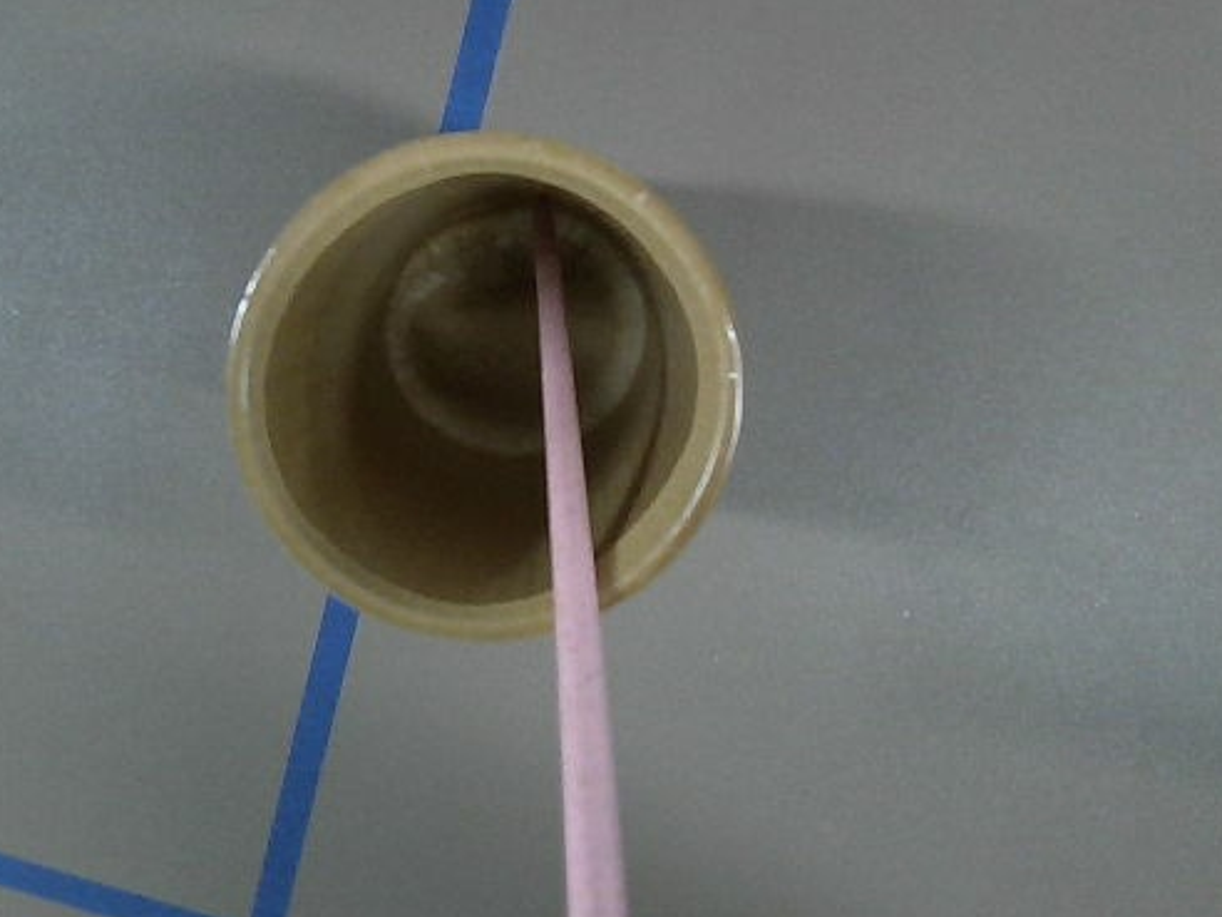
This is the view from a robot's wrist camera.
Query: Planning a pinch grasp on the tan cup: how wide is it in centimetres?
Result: 8.1
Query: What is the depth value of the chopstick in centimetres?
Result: 15.8
